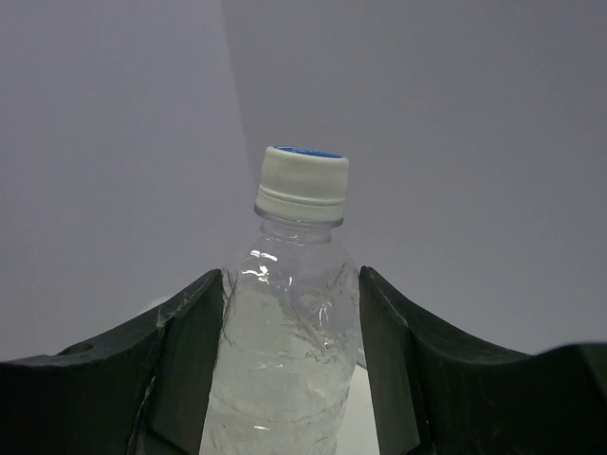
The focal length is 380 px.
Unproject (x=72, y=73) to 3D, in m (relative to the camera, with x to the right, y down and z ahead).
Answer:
(-0.334, -0.225, 0.531)

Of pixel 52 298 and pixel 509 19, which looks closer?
pixel 509 19

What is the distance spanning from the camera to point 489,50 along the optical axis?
15.43 inches

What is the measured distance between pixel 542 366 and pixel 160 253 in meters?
0.715

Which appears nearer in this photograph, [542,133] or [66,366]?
[66,366]

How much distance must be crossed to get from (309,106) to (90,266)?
44.1 centimetres

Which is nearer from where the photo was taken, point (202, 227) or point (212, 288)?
point (212, 288)

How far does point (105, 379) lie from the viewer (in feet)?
0.198

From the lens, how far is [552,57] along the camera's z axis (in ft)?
1.173

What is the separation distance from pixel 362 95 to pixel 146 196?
1.309 feet

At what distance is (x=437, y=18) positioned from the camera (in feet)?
1.365

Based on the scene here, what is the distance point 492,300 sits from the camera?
0.509 m

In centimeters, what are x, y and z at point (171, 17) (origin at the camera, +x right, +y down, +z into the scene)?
(-21.8, -34.6, 60.2)

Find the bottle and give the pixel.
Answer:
(285, 379)

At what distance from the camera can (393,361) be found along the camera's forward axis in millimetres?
90

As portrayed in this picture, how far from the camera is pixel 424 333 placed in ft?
0.273

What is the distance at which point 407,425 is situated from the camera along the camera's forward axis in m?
0.078

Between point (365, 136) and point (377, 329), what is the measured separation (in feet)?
1.554
